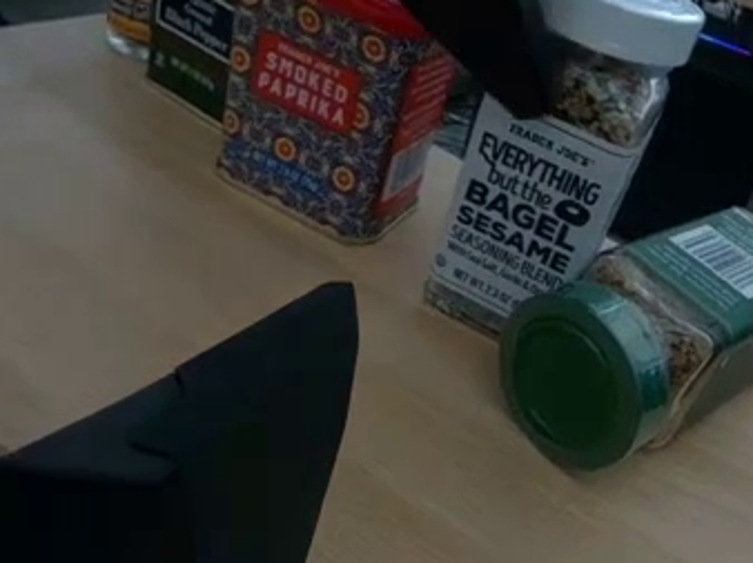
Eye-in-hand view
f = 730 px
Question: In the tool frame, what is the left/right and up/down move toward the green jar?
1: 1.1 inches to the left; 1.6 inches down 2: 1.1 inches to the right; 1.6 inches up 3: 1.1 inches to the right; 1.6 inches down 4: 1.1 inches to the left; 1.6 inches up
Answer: 3

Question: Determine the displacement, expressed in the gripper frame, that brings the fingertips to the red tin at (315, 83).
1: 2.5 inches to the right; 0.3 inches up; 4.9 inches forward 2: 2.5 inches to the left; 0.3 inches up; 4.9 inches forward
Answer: 2

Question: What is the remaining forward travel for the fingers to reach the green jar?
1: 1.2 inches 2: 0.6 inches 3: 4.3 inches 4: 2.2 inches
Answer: 4

